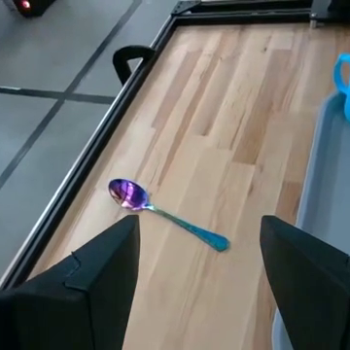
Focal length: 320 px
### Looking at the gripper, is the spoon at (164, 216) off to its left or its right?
left

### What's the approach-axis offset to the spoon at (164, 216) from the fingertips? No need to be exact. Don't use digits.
thirty-two centimetres

